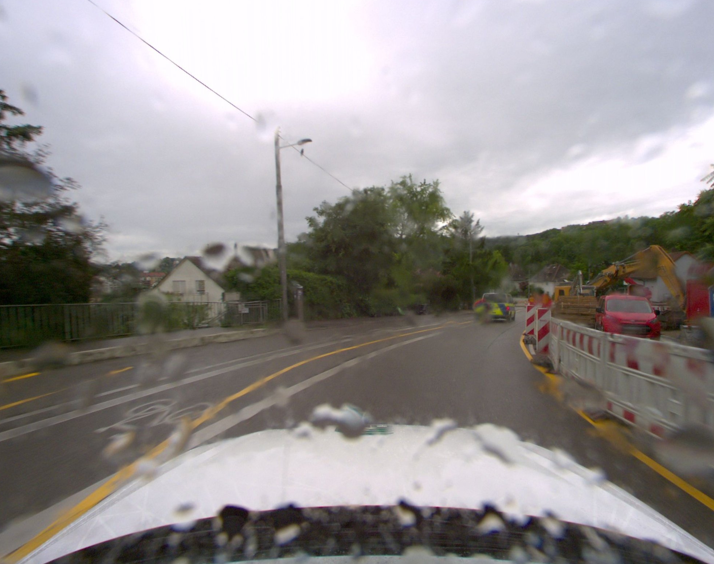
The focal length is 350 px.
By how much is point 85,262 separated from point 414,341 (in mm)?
11002

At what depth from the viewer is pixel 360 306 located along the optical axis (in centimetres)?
2319

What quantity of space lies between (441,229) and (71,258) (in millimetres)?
33163

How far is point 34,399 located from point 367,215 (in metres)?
19.5

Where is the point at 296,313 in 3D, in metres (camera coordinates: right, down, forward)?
(-2.90, 1.48, 17.04)

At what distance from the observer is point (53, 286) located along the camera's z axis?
348 inches

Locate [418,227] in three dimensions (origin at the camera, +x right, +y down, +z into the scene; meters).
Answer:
(6.51, -5.70, 37.48)

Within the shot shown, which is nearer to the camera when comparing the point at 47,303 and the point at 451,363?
the point at 451,363

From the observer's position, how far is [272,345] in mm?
9748

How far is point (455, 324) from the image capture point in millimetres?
19403

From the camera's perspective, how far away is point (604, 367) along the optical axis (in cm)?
443

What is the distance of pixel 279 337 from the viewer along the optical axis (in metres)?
11.6

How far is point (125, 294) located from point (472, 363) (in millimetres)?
10717

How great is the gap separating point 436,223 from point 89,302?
3310cm

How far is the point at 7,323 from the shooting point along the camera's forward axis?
8591 millimetres

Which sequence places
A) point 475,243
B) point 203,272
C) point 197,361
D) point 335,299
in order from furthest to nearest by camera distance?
1. point 475,243
2. point 203,272
3. point 335,299
4. point 197,361

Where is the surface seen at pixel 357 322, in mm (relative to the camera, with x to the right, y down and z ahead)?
(76, 2089, 18141)

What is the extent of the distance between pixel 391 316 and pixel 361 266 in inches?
187

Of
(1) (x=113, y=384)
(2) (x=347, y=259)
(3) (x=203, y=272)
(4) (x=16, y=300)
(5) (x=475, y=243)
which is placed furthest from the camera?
(5) (x=475, y=243)

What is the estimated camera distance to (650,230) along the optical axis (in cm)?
6706

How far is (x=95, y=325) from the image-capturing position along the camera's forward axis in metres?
9.84

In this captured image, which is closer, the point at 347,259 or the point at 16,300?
the point at 16,300

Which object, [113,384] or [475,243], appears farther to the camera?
[475,243]
